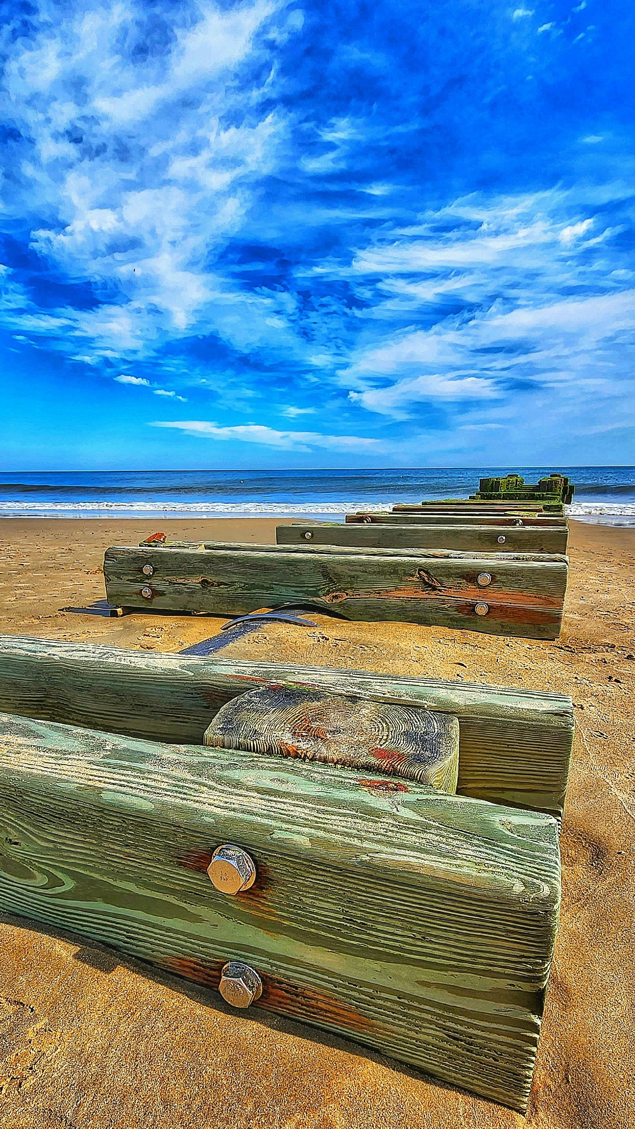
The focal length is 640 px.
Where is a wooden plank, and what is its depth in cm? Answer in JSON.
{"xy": [347, 583], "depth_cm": 271.5}
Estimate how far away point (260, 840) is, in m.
1.069
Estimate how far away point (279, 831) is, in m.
1.065
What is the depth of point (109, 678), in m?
1.522
